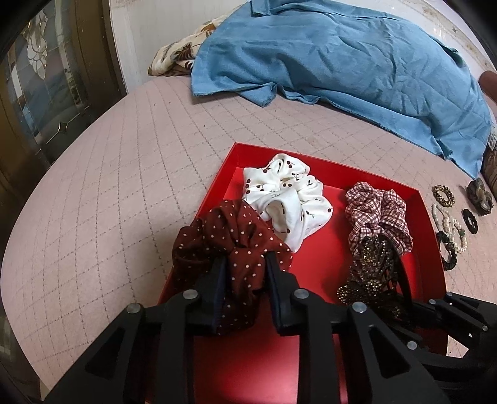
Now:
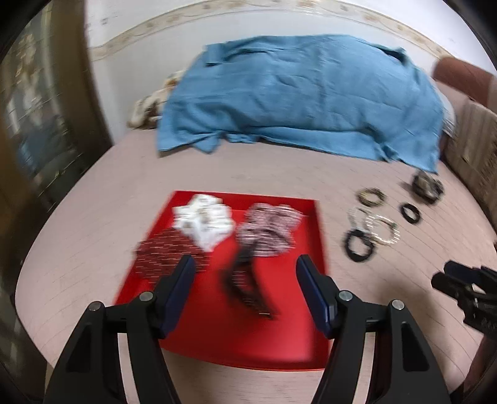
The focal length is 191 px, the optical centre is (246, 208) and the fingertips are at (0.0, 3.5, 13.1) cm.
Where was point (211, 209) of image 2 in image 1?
[301, 181]
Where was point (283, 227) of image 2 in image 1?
[404, 222]
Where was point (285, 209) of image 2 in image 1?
[395, 197]
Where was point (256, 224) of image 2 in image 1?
[371, 215]
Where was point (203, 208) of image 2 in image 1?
[290, 177]
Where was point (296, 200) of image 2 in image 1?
[400, 186]
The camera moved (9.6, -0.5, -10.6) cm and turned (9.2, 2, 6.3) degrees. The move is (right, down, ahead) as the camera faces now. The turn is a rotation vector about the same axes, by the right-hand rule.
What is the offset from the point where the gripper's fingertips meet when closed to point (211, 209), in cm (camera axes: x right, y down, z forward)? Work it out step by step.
In image 1: (301, 181)
Lens distortion: small
With the camera's turn undone = (301, 181) rotated by (-9.2, -2, -6.3) degrees = (292, 207)
Shift in x = 292 - 211 = 81 px
Pixels from centre = 292 - 246 = 46 px
Depth = (focal length × move right - pixels from centre × move ahead) / shift = (191 × 9.6 - 46 × (-10.6)) / 81 = (1833.6 - (-487.6)) / 81 = 2321.2 / 81 = 28.7 cm
Right of the camera = (x - centre x) × depth / focal length = (211 - 246) × 28.7 / 191 = -5.3 cm
Down from the camera = (y - centre y) × depth / focal length = (209 - 208) × 28.7 / 191 = 0.2 cm
From the fingertips = (right, down, depth) - fingertips = (-5.3, 0.2, 28.7) - (0.0, 3.5, 13.1) = (-5.3, -3.3, 15.6) cm
Between the fingers? no
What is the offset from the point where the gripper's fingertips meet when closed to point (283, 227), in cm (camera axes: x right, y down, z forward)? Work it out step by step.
In image 1: (404, 222)
Lens distortion: too large to triangulate
Depth ≈ 24.2 cm
Right of the camera = (x - centre x) × depth / focal length = (283 - 246) × 24.2 / 191 = 4.7 cm
Down from the camera = (y - centre y) × depth / focal length = (227 - 208) × 24.2 / 191 = 2.4 cm
From the fingertips = (right, down, depth) - fingertips = (4.7, 2.4, 24.2) - (0.0, 3.5, 13.1) = (4.7, -1.1, 11.1) cm
Between the fingers? no
